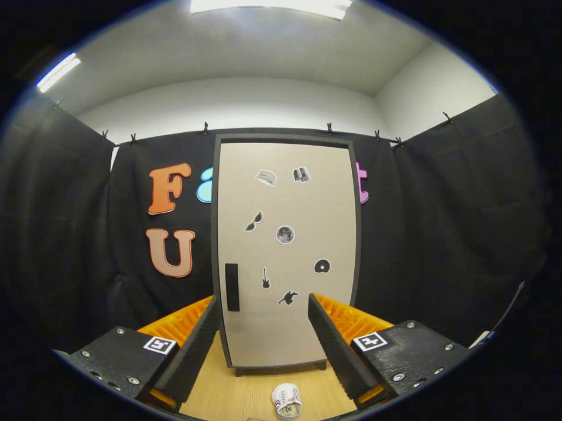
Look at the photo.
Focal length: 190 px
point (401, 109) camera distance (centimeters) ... 142.4
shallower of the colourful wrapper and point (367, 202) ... Can't see any colourful wrapper
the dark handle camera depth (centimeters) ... 40.3
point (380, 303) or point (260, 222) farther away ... point (380, 303)
